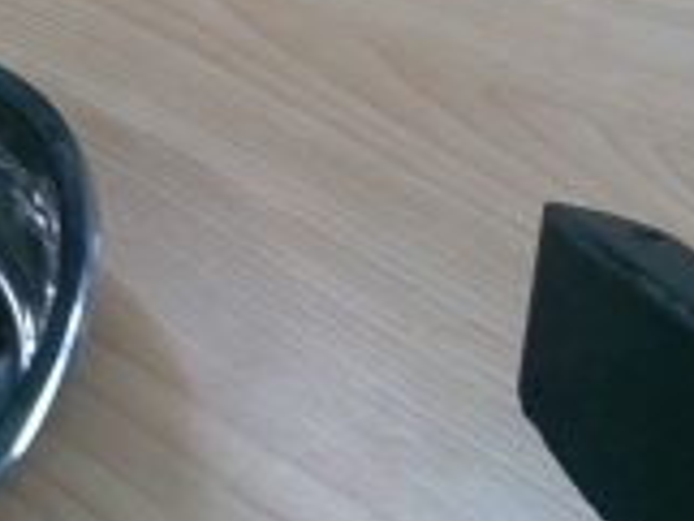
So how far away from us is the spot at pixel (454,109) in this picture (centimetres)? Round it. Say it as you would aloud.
twenty-three centimetres
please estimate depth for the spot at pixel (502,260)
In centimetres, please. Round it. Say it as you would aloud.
twenty-one centimetres
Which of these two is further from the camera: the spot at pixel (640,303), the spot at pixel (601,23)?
the spot at pixel (601,23)
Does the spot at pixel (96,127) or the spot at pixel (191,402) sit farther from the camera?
the spot at pixel (96,127)
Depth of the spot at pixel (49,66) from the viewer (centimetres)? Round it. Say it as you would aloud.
twenty-six centimetres
